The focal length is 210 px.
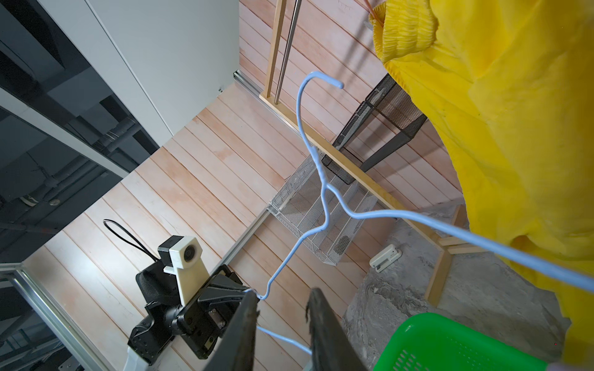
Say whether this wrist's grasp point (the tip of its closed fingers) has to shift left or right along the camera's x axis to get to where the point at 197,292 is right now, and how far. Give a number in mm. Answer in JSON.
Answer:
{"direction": "left", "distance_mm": 123}

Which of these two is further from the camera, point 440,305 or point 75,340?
point 75,340

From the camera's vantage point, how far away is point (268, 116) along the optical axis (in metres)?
0.97

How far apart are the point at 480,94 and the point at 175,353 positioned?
90.6 cm

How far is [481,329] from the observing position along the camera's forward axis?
35.0cm

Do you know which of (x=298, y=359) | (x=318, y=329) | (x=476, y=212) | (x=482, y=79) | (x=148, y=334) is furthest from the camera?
(x=298, y=359)

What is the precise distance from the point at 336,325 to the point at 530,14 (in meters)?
0.15

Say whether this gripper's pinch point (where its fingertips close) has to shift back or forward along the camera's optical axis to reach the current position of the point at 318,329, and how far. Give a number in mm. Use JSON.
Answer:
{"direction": "back", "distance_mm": 24}

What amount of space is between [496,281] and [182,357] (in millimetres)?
846

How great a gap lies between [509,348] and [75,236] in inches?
43.51

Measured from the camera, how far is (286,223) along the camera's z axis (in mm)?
779

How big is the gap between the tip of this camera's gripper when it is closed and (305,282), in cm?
76.2

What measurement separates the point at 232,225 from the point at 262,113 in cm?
49.4

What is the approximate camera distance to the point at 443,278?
0.47m

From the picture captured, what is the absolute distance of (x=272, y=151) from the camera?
92.4 cm

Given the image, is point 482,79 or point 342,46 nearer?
point 482,79

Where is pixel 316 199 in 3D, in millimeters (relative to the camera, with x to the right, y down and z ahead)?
(120, 57, 783)

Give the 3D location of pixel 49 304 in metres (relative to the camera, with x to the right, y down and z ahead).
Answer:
(-0.723, 0.348, 0.633)

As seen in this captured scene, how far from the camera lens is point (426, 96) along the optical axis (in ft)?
1.24

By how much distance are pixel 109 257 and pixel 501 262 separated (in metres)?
1.08

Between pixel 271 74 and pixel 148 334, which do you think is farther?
pixel 271 74

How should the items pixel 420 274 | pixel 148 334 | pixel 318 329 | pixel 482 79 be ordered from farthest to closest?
1. pixel 420 274
2. pixel 148 334
3. pixel 482 79
4. pixel 318 329

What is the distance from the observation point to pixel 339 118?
2.554ft

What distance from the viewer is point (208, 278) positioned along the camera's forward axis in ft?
1.02

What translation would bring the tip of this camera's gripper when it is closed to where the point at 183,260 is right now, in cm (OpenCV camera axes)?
(-12.8, 4.0, 16.6)

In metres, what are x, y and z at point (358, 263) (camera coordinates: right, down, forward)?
(0.295, 0.300, 0.829)

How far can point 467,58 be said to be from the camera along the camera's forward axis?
0.393ft
